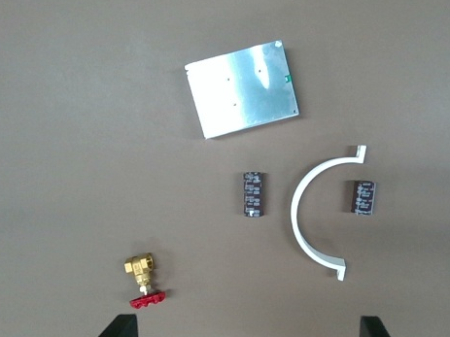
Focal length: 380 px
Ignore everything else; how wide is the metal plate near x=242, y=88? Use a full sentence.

The metal plate near x=242, y=88 is roughly 12.8 cm across.

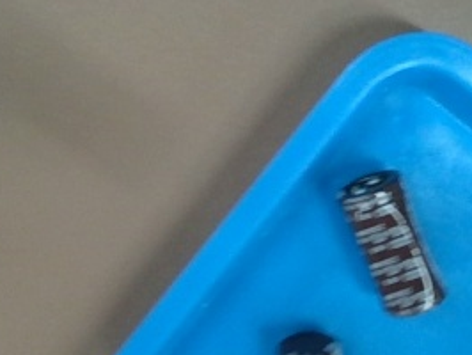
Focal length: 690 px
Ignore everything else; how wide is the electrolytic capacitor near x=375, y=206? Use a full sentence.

The electrolytic capacitor near x=375, y=206 is roughly 2.3 cm across.

